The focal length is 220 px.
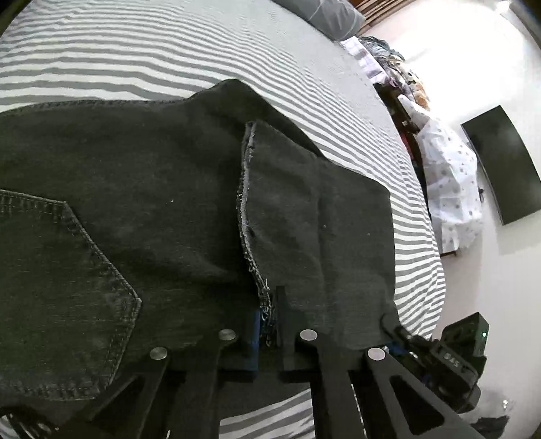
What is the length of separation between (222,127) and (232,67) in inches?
4.58

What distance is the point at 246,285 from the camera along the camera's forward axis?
136mm

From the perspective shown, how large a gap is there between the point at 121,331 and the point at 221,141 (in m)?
0.143

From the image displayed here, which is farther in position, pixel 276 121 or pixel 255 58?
pixel 255 58

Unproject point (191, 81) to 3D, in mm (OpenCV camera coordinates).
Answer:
(-73, -131, 167)

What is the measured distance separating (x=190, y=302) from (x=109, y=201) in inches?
3.00

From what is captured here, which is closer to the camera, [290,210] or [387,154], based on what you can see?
[290,210]

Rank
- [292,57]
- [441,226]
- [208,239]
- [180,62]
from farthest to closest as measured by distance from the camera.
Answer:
[441,226], [292,57], [180,62], [208,239]

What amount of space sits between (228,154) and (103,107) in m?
0.103

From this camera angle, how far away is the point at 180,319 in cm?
10.9

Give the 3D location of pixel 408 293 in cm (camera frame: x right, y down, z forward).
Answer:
(24.3, 12.5, 31.4)

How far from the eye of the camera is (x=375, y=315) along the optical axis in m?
0.201

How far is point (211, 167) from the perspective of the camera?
0.146 metres

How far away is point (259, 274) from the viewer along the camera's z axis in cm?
13.4

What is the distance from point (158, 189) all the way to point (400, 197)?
445mm

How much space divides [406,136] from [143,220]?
1.870 meters

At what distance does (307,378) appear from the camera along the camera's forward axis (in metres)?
0.064

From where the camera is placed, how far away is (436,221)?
116.3cm

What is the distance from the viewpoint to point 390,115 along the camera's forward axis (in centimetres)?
153.7

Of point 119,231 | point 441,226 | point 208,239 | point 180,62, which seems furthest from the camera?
point 441,226

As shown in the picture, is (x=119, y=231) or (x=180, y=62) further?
(x=180, y=62)

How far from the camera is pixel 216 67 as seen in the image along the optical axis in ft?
0.633

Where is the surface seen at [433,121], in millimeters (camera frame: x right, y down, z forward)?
(1222, -760, 1194)
